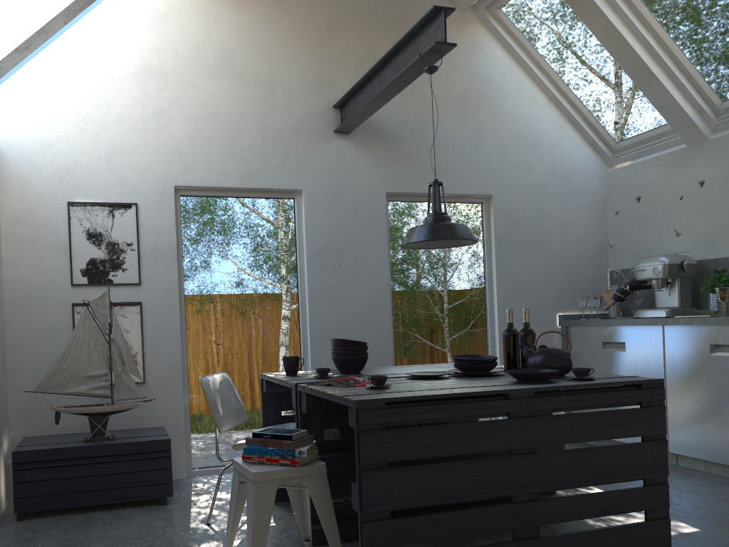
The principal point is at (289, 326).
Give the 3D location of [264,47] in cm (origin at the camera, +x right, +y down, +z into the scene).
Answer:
(-15, -211, 471)

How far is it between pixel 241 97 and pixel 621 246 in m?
3.49

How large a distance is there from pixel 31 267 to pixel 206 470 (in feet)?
6.21

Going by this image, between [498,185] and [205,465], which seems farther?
[498,185]

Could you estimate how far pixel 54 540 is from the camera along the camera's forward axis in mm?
3266

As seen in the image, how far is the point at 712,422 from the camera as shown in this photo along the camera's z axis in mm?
4091

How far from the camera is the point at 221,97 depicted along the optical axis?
15.2ft

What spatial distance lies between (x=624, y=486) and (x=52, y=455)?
354 cm

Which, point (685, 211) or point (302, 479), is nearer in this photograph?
point (302, 479)

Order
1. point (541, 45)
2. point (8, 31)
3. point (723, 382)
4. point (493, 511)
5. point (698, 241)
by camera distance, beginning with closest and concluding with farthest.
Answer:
point (493, 511)
point (8, 31)
point (723, 382)
point (698, 241)
point (541, 45)

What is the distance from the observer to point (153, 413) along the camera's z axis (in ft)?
14.6

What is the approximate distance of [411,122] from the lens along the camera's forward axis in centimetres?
505

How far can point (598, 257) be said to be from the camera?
5.54 metres

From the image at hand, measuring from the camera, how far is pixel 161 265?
4.49 meters

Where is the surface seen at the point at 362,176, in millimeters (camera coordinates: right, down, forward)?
(607, -1189, 4924)

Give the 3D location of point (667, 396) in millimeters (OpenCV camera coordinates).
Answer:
(2686, 493, 4411)

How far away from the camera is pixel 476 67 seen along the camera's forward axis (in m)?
5.22

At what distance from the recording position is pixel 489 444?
2.55 m

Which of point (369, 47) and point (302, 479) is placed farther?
point (369, 47)

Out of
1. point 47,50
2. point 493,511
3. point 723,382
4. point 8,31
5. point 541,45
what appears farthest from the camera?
point 541,45

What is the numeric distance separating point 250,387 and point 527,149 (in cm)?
314

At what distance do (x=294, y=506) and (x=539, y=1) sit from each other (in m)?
4.34

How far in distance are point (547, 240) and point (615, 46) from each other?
156 centimetres
